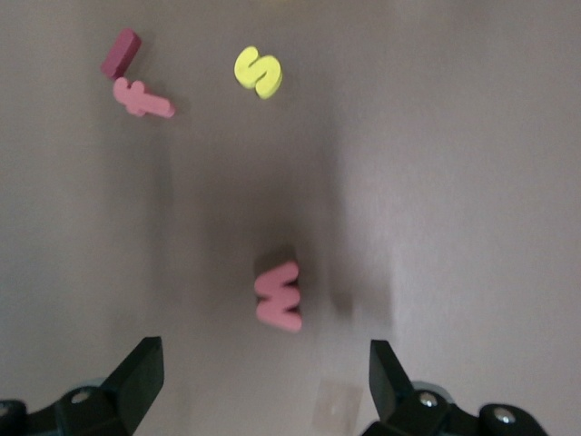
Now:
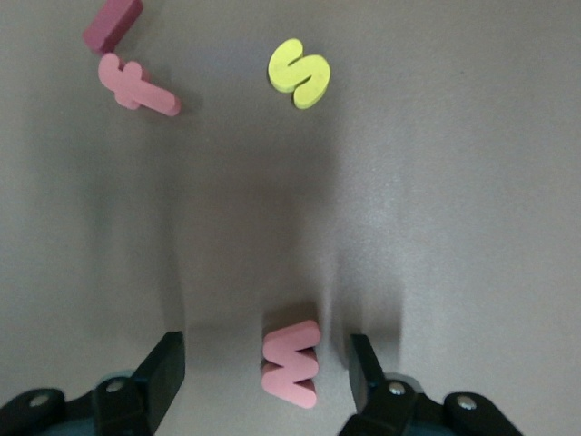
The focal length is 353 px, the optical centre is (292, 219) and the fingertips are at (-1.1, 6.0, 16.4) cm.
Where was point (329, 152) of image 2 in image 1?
[290, 128]
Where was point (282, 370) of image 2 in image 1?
[272, 302]
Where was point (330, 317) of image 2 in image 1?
[313, 262]
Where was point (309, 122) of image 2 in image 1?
[270, 107]
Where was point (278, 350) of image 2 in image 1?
[267, 287]
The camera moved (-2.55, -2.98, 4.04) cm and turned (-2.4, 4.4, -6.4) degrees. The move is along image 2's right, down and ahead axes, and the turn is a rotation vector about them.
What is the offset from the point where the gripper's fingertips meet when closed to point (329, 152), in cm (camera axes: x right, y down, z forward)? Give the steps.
Same point in image 1: (290, 128)
Lens distortion: small
Without the rotation = (290, 128) rotated by (2.4, -4.4, 6.4) degrees = (274, 111)
Shift in x = 274 - 329 = -55 px
Pixels from centre = 274 - 292 = -18 px
Depth = (focal length * move right - pixels from centre * move ahead) / shift = (353 * (-2.55) - (-18) * 4.04) / (-55) = (-900.15 - (-72.72)) / (-55) = -827.43 / (-55) = 15.0 cm
Right of the camera = (x - centre x) * depth / focal length = (329 - 292) * 15.0 / 353 = 1.6 cm
Down from the camera = (y - centre y) * depth / focal length = (152 - 219) * 15.0 / 353 = -2.8 cm
From the fingertips = (right, down, depth) - fingertips = (1.6, -2.8, 15.0) - (-1.1, 6.0, 16.4) = (2.7, -8.8, -1.4) cm
Is that point where the fingertips would close? no
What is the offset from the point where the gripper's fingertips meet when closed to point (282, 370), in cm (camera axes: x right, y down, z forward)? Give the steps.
Same point in image 1: (272, 302)
Lens distortion: small
Without the rotation = (272, 302) rotated by (2.4, -4.4, 6.4) degrees = (237, 283)
Shift in y = 283 - 370 = -87 px
Pixels from centre = 283 - 219 = 64 px
Depth = (focal length * move down - pixels from centre * move ahead) / shift = (353 * (-2.98) - 64 * 4.04) / (-87) = (-1051.94 - 258.56) / (-87) = -1310.5 / (-87) = 15.1 cm
Right of the camera = (x - centre x) * depth / focal length = (282 - 292) * 15.1 / 353 = -0.4 cm
Down from the camera = (y - centre y) * depth / focal length = (370 - 219) * 15.1 / 353 = 6.5 cm
From the fingertips = (right, down, depth) - fingertips = (-0.4, 6.5, 15.1) - (-1.1, 6.0, 16.4) = (0.7, 0.5, -1.3) cm
Is that point where the fingertips would close? yes
